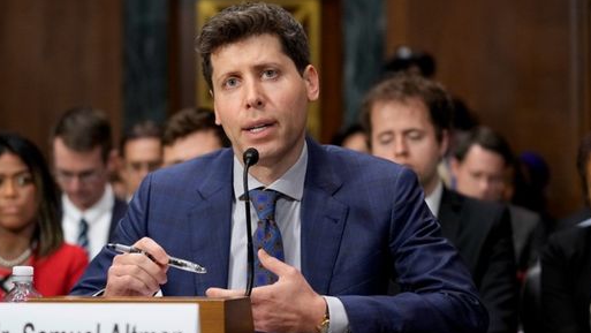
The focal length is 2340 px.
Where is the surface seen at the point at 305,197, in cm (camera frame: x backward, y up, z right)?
(-537, -7, 2)

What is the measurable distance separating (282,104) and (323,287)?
42 cm

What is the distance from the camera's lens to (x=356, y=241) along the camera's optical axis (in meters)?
5.31

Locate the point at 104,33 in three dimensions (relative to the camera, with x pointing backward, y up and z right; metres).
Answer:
(-14.99, 0.85, -1.23)

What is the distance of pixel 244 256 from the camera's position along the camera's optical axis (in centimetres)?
534

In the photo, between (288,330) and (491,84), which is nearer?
(288,330)

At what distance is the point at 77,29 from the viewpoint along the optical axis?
15.0m

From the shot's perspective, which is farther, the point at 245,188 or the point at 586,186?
the point at 586,186

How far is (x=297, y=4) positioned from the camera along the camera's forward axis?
603 inches

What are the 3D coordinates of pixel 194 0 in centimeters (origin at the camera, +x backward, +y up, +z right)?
(-1534, 109, -66)

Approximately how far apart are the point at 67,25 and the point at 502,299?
7931 millimetres

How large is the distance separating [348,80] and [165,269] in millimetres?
10032

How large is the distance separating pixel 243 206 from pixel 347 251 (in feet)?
0.90

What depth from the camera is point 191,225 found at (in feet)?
17.8

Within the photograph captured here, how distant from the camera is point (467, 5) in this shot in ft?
47.4

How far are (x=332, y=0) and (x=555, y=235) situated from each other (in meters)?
7.35

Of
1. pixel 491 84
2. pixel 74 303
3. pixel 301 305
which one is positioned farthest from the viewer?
pixel 491 84

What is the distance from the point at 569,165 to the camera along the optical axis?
14.0m

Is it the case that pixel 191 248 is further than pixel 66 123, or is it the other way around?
pixel 66 123

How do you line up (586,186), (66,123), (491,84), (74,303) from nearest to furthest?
(74,303) < (586,186) < (66,123) < (491,84)

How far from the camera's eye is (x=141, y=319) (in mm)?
3651

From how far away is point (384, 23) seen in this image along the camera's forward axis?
1459cm

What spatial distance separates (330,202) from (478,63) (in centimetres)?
910
